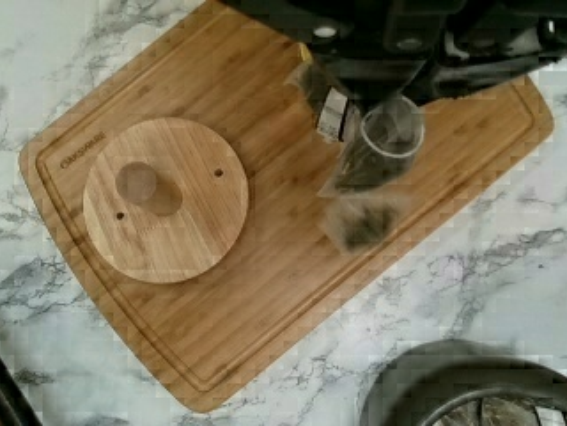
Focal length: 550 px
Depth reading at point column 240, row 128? The depth is 49.6 centimeters.
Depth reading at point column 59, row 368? The depth is 49.6 centimeters.
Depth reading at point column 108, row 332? The depth is 49.6 centimeters.
